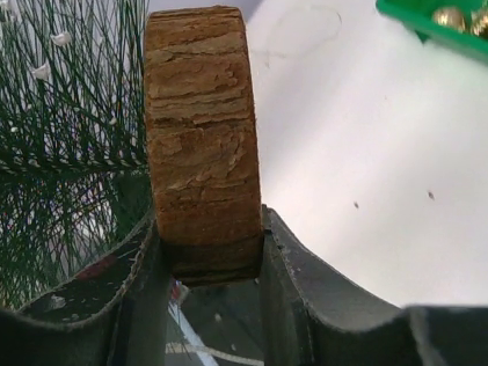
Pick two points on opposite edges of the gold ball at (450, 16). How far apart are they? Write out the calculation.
Actual span ≈ 3.5 cm
Edges: (434, 11), (465, 21)
Span in pixels = sqrt((465 - 434)^2 + (21 - 11)^2) = 33 px
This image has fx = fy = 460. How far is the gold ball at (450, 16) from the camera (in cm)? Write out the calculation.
Depth = focal length * actual span / span in pixels = 460 * 3.5 / 33 = 48.8 cm
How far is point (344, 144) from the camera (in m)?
0.559
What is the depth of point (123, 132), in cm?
16.9
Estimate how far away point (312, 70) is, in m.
0.666
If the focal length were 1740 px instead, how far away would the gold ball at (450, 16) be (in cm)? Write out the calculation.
Depth = focal length * actual span / span in pixels = 1740 * 3.5 / 33 = 184.5 cm
